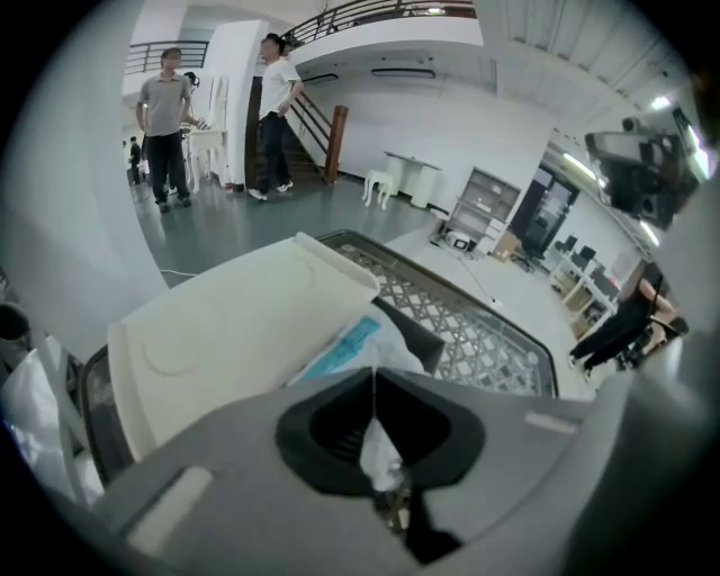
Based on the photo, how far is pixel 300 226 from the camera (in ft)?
3.91

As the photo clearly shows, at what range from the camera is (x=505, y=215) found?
211.3cm

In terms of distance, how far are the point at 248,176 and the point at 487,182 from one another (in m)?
3.32

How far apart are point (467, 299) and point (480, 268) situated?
2287mm

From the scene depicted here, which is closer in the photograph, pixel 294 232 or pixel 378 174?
pixel 294 232

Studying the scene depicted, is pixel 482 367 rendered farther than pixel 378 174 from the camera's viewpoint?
No

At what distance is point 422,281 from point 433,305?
0.227ft

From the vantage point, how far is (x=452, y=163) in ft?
7.33

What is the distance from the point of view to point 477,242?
2536 mm

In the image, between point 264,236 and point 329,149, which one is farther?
point 329,149

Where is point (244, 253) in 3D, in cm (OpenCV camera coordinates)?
(-67.9, -20.2, 84.5)

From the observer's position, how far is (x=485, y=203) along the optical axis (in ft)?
7.32

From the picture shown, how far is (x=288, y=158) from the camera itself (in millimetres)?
2053

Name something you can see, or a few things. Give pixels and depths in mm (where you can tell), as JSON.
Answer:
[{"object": "cream board", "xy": [224, 336]}, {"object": "box", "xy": [483, 336], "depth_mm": 280}, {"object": "packet", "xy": [377, 344]}]

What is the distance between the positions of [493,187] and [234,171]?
11.505ft

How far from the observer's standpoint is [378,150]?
2.72 meters

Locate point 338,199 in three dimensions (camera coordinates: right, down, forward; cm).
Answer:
(-30.5, -105.7, 186.0)

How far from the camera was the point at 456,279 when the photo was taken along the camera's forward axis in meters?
1.72
